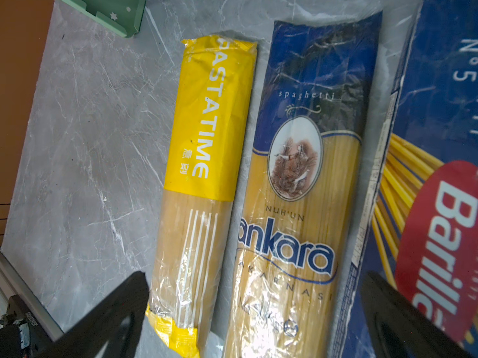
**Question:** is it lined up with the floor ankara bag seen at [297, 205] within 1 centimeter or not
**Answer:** No

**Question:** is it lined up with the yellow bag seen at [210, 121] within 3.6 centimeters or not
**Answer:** No

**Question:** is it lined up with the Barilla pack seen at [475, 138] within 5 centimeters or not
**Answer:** No

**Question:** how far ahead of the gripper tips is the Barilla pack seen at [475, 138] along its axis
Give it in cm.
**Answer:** 3.1

